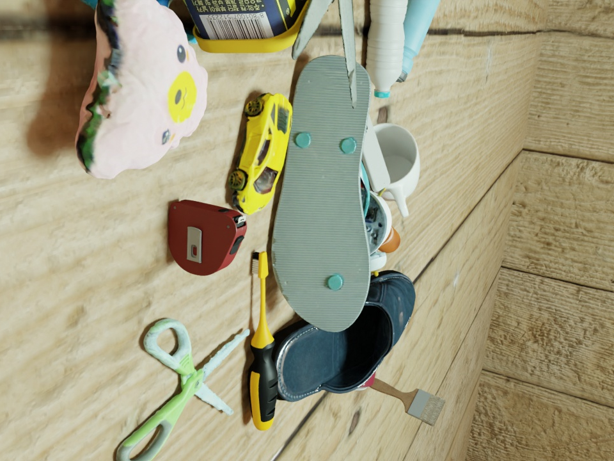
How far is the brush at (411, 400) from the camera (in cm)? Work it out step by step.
Edges: (370, 379), (440, 413)
True size parallel to the image plane ≈ 12.3 cm
Size in pixels = √((440 − 370)² + (413 − 379)²) = 78 px
Focal length ≈ 590 px
Distance = focal length × true size ÷ size in pixels = 590 × 12.3 ÷ 78 = 93.0 cm
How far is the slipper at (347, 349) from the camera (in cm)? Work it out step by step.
Edges: (277, 384), (414, 303)
True size parallel to the image plane ≈ 18.9 cm
Size in pixels = √((414 − 277)² + (384 − 303)²) = 159 px
Distance = focal length × true size ÷ size in pixels = 590 × 18.9 ÷ 159 = 70.1 cm
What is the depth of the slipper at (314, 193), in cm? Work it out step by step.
Edges: (320, 57), (323, 331)
True size parallel to the image plane ≈ 27.3 cm
Size in pixels = √((323 − 320)² + (331 − 57)²) = 274 px
Distance = focal length × true size ÷ size in pixels = 590 × 27.3 ÷ 274 = 58.8 cm
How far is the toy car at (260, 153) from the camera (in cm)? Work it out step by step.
Edges: (274, 93), (247, 214)
True size parallel to the image plane ≈ 10.7 cm
Size in pixels = √((274 − 247)² + (214 − 93)²) = 124 px
Distance = focal length × true size ÷ size in pixels = 590 × 10.7 ÷ 124 = 50.9 cm
